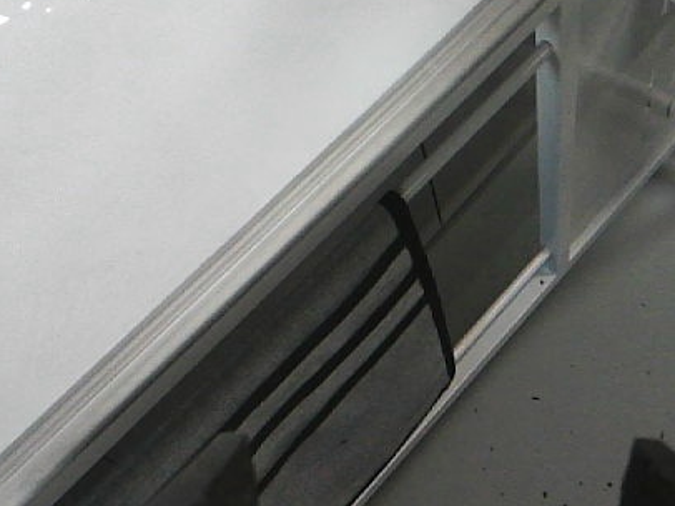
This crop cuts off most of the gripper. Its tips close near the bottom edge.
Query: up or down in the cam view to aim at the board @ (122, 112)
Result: Up
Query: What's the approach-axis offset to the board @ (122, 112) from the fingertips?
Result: 19.2 cm
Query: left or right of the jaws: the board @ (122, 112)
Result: Left
